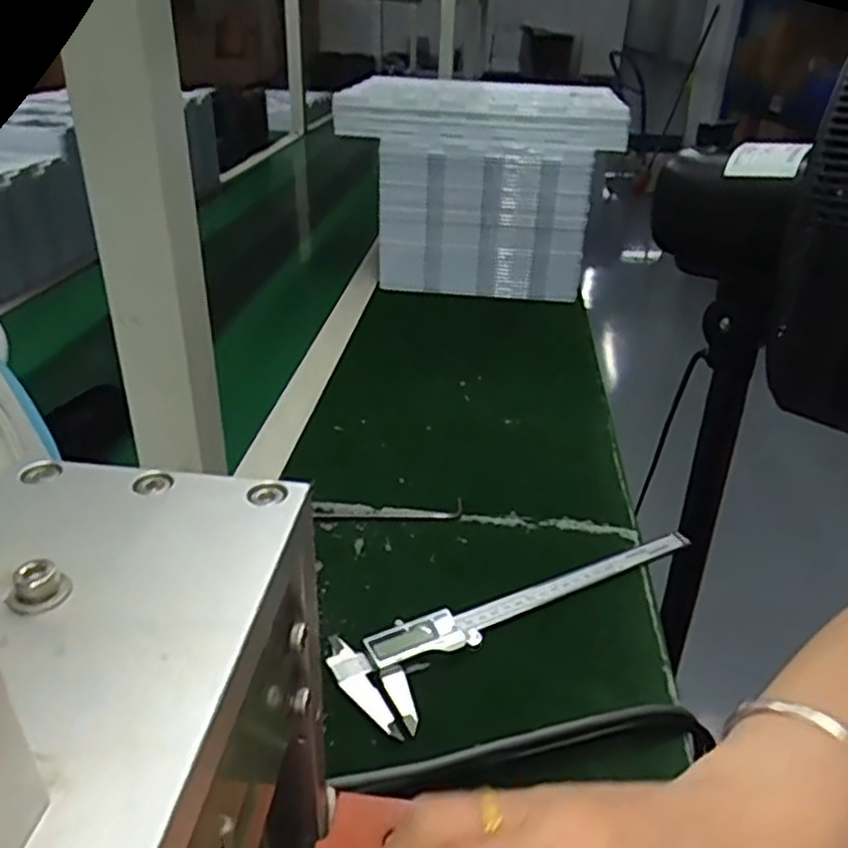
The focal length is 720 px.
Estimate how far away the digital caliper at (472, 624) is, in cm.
48.4
